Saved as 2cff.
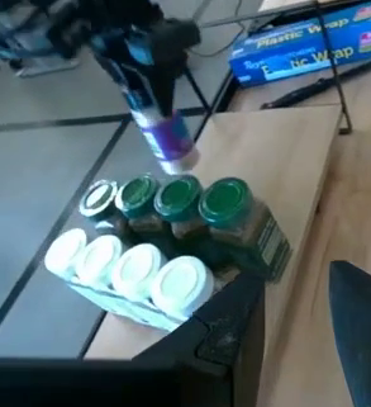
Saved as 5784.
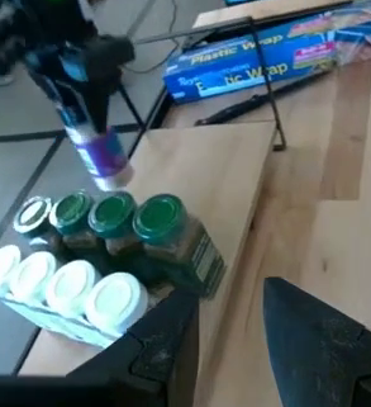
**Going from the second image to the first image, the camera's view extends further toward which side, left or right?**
left

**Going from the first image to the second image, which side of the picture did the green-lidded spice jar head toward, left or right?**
left

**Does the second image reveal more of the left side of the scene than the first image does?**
no

